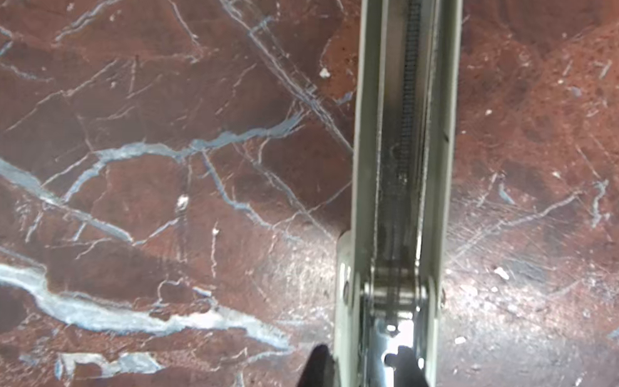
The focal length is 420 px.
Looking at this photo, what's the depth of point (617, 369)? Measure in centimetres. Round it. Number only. 14
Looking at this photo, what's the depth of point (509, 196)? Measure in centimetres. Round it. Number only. 12
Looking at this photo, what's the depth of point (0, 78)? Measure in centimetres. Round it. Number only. 13
